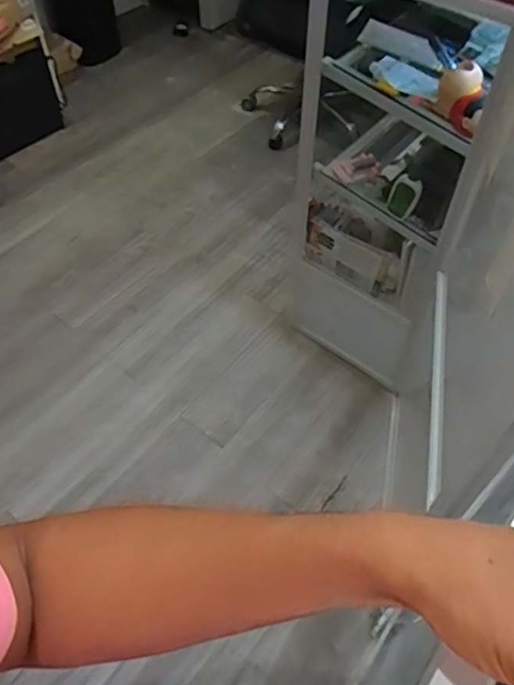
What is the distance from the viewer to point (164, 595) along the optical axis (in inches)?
13.00

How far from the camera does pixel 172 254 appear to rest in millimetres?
2035

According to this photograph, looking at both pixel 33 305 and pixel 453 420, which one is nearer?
pixel 453 420

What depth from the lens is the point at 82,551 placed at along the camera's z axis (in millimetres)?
342

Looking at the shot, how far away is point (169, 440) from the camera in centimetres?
163.0

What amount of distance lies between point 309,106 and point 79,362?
3.271ft

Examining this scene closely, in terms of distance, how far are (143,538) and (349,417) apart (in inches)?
53.62

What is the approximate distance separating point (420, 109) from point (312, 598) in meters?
0.99

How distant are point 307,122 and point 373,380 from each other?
2.603 feet

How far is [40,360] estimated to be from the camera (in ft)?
5.60

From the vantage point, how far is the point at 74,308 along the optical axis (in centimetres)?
183.9

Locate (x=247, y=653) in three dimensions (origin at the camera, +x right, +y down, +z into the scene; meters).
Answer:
(-0.021, 0.693, 1.338)

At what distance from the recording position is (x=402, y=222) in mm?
1254

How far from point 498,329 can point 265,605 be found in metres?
1.26

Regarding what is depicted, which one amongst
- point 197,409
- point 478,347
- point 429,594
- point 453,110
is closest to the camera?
point 429,594

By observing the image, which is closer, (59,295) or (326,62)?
(326,62)

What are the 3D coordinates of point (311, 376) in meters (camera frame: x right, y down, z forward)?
(0.167, 0.103, 1.773)

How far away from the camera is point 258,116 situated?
98.13 inches

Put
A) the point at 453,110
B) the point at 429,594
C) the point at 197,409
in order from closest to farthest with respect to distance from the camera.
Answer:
the point at 429,594 < the point at 453,110 < the point at 197,409

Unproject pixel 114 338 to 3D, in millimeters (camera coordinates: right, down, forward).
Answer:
(-432, -15, 1764)

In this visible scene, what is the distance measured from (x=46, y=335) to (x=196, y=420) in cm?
54.0

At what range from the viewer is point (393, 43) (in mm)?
1099

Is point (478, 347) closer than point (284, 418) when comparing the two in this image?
Yes
